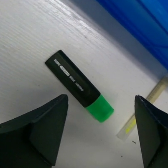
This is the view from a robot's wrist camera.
Laterally, the green highlighter at (x=78, y=86) lies away from the gripper tips by 3 cm to the left.
Counting only the direction the gripper points, the green highlighter at (x=78, y=86) is ahead of the jaw tips by 4 cm.
